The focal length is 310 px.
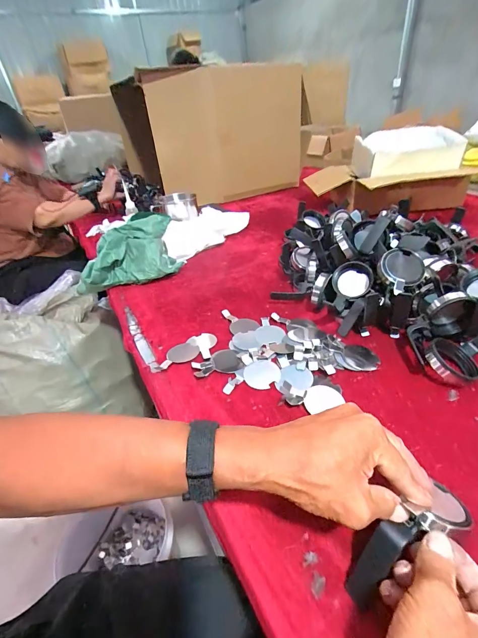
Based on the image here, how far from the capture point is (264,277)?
833mm

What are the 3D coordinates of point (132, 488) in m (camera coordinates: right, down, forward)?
(-0.089, 0.141, 0.262)

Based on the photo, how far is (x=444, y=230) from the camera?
647mm

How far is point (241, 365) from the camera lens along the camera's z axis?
0.513 m

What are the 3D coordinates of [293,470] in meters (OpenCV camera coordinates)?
(0.044, 0.120, 0.250)

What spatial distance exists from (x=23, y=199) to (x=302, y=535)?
1.426 metres

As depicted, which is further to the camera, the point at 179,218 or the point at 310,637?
the point at 179,218

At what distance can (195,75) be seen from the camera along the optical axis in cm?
121.2

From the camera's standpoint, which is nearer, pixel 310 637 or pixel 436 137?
pixel 310 637

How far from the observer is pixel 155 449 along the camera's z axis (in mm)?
269

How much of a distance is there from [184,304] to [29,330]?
50.8 centimetres

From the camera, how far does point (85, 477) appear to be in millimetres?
256

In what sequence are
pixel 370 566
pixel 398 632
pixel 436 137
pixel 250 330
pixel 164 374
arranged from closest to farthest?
1. pixel 398 632
2. pixel 370 566
3. pixel 164 374
4. pixel 250 330
5. pixel 436 137

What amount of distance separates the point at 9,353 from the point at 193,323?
0.587 m

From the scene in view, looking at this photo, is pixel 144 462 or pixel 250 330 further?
pixel 250 330

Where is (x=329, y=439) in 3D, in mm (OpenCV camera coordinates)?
(74, 99, 258)

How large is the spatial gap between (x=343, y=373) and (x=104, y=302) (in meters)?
1.166

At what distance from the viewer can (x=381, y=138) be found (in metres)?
1.058

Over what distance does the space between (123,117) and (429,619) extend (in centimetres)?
263.5

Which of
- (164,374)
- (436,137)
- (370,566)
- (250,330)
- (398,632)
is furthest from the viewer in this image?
(436,137)

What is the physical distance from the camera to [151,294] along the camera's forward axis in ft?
2.460

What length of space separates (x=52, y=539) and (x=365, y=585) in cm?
117.5

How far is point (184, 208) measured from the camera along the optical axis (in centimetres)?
117.3
